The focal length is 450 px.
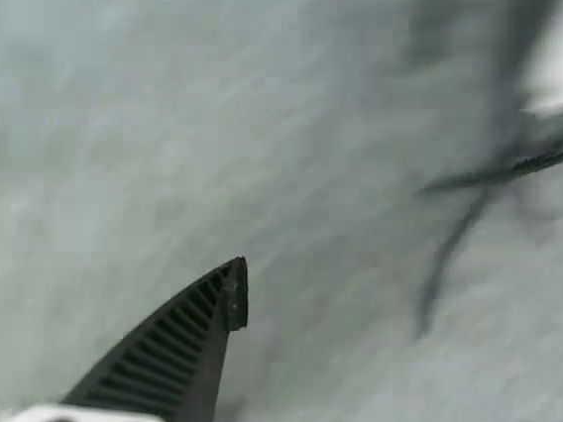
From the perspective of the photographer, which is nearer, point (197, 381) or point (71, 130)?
point (197, 381)

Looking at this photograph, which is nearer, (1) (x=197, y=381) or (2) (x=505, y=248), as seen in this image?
(1) (x=197, y=381)

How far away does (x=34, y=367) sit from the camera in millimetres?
247

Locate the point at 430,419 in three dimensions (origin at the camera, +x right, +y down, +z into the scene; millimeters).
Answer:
(87, 121, 261)

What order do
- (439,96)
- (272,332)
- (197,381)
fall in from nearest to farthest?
(197,381)
(439,96)
(272,332)

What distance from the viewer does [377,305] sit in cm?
23.0

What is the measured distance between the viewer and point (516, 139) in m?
0.198

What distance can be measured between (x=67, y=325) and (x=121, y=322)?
0.028 m

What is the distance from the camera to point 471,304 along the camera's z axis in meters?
0.230

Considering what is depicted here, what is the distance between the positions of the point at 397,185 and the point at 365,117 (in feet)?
0.117

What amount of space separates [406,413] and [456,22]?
0.687 feet

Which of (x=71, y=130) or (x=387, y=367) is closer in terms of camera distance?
(x=71, y=130)

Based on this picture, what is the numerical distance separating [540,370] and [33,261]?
0.890ft

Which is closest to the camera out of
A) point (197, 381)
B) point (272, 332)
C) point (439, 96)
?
point (197, 381)

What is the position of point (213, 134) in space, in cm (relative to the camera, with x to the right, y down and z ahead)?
(-3.0, -3.4, 19.7)

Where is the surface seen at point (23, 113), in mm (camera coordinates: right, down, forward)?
(-110, -42, 193)

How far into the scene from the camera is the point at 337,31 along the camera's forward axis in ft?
0.599

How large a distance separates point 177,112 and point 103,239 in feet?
0.238

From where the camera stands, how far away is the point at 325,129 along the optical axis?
0.197 metres

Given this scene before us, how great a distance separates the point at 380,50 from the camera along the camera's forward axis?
185 mm

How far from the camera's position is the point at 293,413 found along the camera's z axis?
0.853ft

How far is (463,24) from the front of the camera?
18.1cm

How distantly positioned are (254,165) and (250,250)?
0.043m
